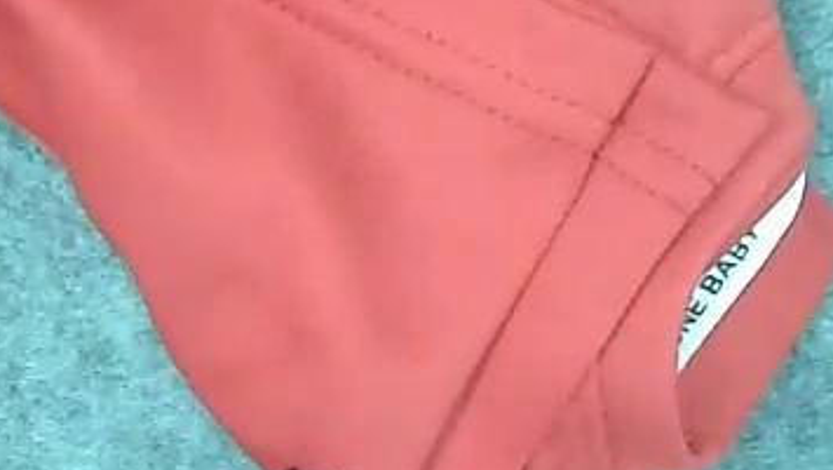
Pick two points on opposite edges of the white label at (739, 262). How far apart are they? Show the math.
Physical span: about 3.5 cm
Opposite edges: (678, 343), (806, 174)
Span in pixels = sqrt((806 - 678)^2 + (343 - 174)^2) = 212 px
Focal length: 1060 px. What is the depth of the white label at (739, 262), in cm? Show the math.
Distance = focal length * physical span / span in pixels = 1060 * 3.5 / 212 = 17.5 cm
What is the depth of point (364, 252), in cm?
18.8
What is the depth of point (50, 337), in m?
0.209
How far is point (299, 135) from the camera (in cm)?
18.1
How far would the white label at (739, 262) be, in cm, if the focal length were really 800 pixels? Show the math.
Distance = focal length * physical span / span in pixels = 800 * 3.5 / 212 = 13.2 cm
